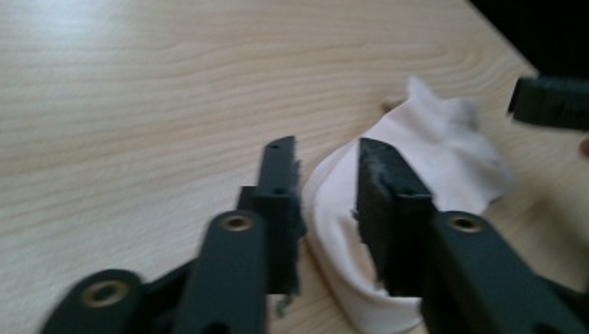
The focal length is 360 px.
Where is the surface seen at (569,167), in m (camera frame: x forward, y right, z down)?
(0.349, 0.268, 0.000)

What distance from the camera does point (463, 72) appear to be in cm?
35.7

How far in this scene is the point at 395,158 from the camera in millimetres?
92

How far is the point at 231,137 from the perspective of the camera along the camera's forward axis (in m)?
0.165

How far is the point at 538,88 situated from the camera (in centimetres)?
19.5

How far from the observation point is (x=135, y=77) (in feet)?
0.519

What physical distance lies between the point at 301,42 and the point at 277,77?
49mm

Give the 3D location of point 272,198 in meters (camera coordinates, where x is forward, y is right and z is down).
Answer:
(0.076, -0.005, 0.007)

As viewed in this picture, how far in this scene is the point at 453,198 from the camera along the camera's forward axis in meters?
0.216

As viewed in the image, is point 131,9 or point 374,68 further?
point 374,68

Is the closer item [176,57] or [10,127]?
[10,127]

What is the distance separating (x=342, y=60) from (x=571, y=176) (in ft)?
0.840

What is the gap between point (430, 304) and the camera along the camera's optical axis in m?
0.073

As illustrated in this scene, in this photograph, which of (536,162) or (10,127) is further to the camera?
(536,162)

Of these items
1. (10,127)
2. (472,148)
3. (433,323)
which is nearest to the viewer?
(433,323)

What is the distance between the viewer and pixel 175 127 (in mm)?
154

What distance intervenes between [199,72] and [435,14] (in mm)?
350

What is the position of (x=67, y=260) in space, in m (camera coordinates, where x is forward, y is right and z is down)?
(0.108, -0.068, 0.028)

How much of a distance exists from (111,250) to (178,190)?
1.27 inches

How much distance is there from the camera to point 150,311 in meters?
0.060

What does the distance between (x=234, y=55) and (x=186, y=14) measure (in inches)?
1.42

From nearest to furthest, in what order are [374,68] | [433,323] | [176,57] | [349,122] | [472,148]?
[433,323] < [176,57] < [349,122] < [472,148] < [374,68]
